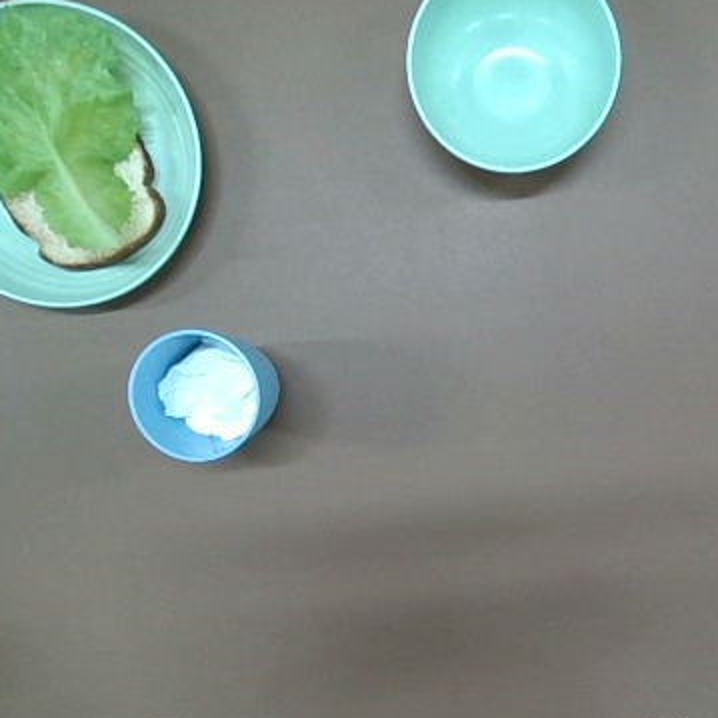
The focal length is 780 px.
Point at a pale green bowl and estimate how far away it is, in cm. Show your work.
Location: (515, 39)
Endpoints: (407, 67), (621, 67)
Apparent span = 621 - 407 = 214 px
Real span ≈ 13.5 cm
Depth = focal length × real span / apparent span = 780 × 13.5 / 214 = 49.2 cm
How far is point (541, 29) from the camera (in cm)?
50.9
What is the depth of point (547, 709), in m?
0.597
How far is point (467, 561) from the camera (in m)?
0.580
